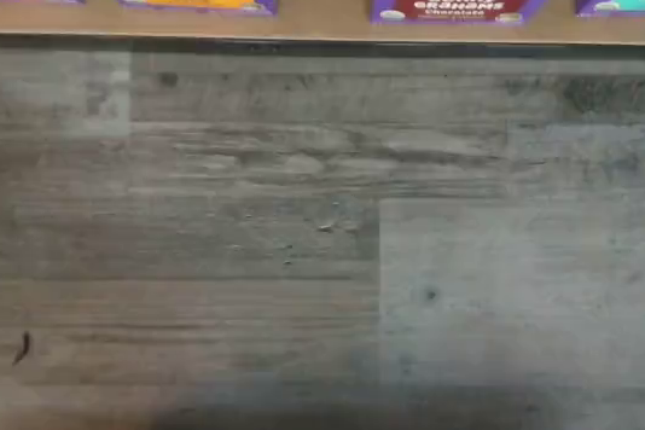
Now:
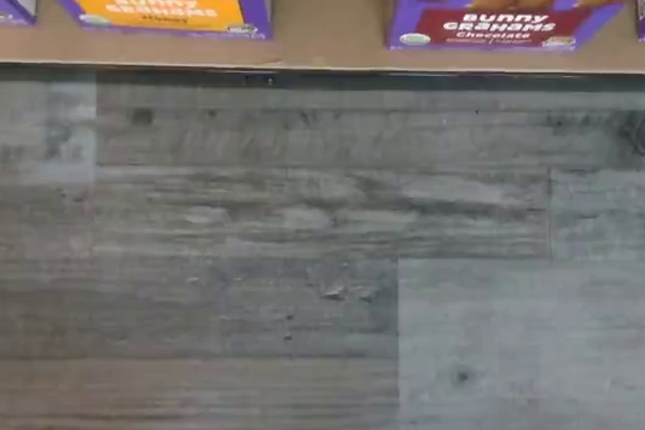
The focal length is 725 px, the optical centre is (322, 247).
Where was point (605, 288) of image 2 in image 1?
[550, 222]
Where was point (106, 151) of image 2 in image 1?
[138, 109]
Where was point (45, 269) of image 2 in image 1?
[88, 207]
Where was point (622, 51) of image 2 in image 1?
[562, 25]
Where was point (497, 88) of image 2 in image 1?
[462, 57]
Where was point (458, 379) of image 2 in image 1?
[427, 297]
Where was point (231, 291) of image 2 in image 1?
[242, 225]
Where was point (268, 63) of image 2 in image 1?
[273, 35]
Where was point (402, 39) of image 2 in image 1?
[382, 15]
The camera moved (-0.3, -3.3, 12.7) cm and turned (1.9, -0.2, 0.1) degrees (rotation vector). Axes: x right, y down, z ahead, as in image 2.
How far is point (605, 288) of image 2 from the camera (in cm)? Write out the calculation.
Same point in image 1: (550, 222)
Lens distortion: small
Without the rotation = (550, 222) rotated by (-1.9, 0.2, -0.1) degrees = (553, 246)
Parallax in x = 553 - 605 = -52 px
Pixels from centre = 553 - 322 = 231 px
Depth = (focal length * move right - pixels from centre * move ahead) / parallax = (725 * (-0.3) - 231 * 12.7) / (-52) = (-217.5 - 2933.7) / (-52) = -3151.2 / (-52) = 60.6 cm
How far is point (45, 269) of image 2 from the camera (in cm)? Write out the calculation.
Same point in image 1: (88, 207)
Lens distortion: small
Without the rotation = (88, 207) rotated by (-1.9, 0.2, -0.1) degrees = (91, 232)
Parallax in x = 91 - 45 = 46 px
Pixels from centre = 91 - 322 = -231 px
Depth = (focal length * move right - pixels from centre * move ahead) / parallax = (725 * (-0.3) - (-231) * 12.7) / 46 = (-217.5 - (-2933.7)) / 46 = 2716.2 / 46 = 59.0 cm
